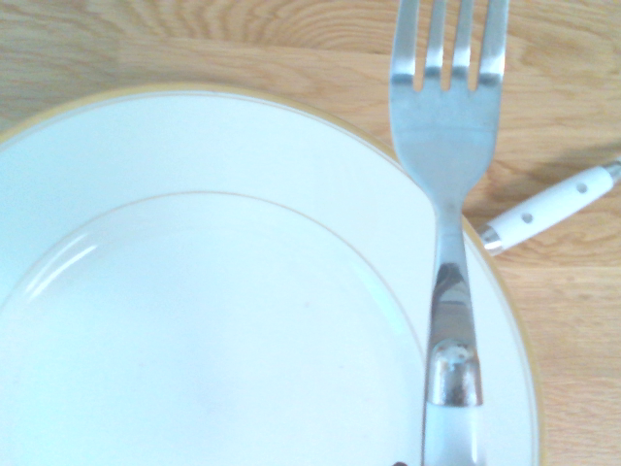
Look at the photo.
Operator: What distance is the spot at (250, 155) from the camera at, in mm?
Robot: 234 mm
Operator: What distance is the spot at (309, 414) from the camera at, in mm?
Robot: 229 mm
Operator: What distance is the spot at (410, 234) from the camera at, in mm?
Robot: 237 mm
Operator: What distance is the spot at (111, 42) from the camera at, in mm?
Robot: 253 mm
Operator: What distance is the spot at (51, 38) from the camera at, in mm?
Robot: 248 mm
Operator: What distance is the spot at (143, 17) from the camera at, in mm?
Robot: 258 mm
